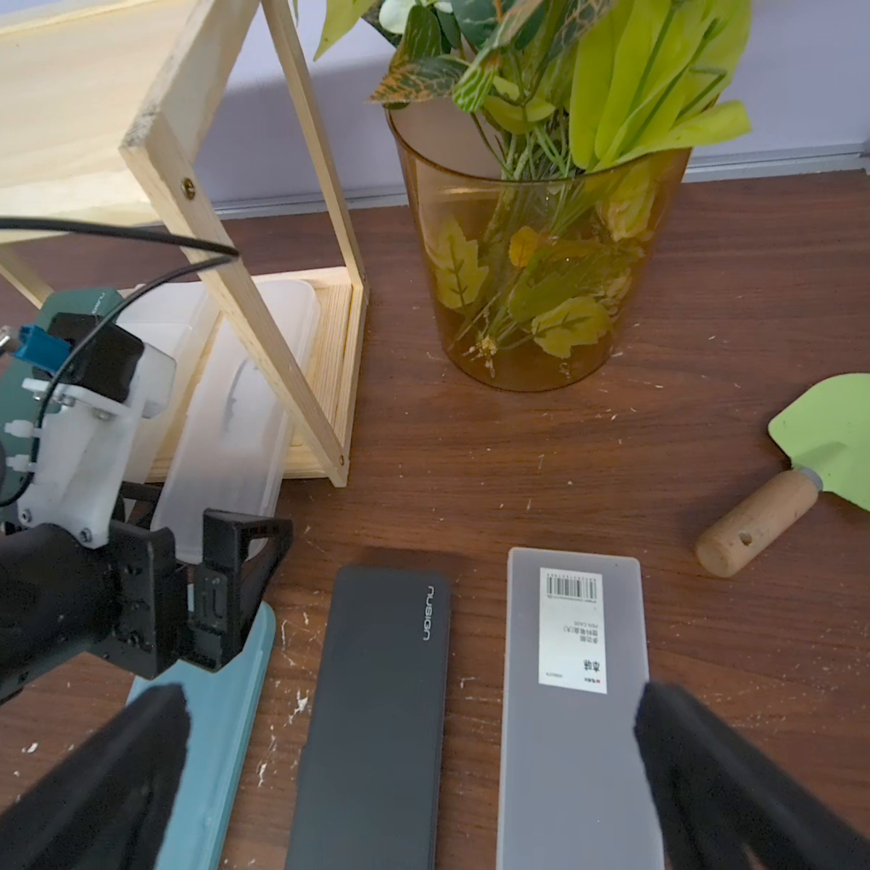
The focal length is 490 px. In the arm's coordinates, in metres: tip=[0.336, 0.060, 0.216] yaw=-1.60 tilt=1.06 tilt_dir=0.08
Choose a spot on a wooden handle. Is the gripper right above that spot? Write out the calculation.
Wooden handle: pixel (740, 536)
Going straight down, the gripper lands at: (460, 759)
Error right in the picture ~ 0.156 m
Error up in the picture ~ 0.095 m
Picture right, in the arm's axes = (cos(yaw), sin(yaw)) = (cos(-1.60), sin(-1.60)) = (-0.029, -1.000)
Picture up, in the arm's axes = (-sin(yaw), cos(yaw)) = (1.000, -0.029)
Move = error right * picture right + error up * picture up = 0.156 * (-0.029, -1.000) + 0.095 * (1.000, -0.029) = (0.090, -0.159) m
Target = tip + move = (0.336, 0.060) + (0.090, -0.159) = (0.426, -0.099) m
Length of the move = sqrt(0.090**2 + (-0.159)**2) = 0.183 m
Lined up (within 0.02 m)? 0.183 >= 0.02, so no
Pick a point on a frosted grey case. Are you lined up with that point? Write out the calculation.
Frosted grey case: pixel (576, 792)
Going straight down, the gripper lands at: (460, 759)
Error right in the picture ~ 0.053 m
Error up in the picture ~ -0.012 m
Picture right, in the arm's axes = (cos(yaw), sin(yaw)) = (cos(-1.60), sin(-1.60)) = (-0.029, -1.000)
Picture up, in the arm's axes = (-sin(yaw), cos(yaw)) = (1.000, -0.029)
Move = error right * picture right + error up * picture up = 0.053 * (-0.029, -1.000) + (-0.012) * (1.000, -0.029) = (-0.014, -0.053) m
Target = tip + move = (0.336, 0.060) + (-0.014, -0.053) = (0.322, 0.007) m
Length of the move = sqrt((-0.014)**2 + (-0.053)**2) = 0.055 m
Lined up (within 0.02 m)? 0.055 >= 0.02, so no
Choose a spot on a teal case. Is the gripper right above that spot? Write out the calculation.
Teal case: pixel (222, 696)
Going straight down, the gripper lands at: (460, 759)
Error right in the picture ~ -0.134 m
Error up in the picture ~ 0.028 m
Picture right, in the arm's axes = (cos(yaw), sin(yaw)) = (cos(-1.60), sin(-1.60)) = (-0.029, -1.000)
Picture up, in the arm's axes = (-sin(yaw), cos(yaw)) = (1.000, -0.029)
Move = error right * picture right + error up * picture up = -0.134 * (-0.029, -1.000) + 0.028 * (1.000, -0.029) = (0.032, 0.133) m
Target = tip + move = (0.336, 0.060) + (0.032, 0.133) = (0.368, 0.193) m
Length of the move = sqrt(0.032**2 + 0.133**2) = 0.137 m
Lined up (within 0.02 m)? 0.137 >= 0.02, so no
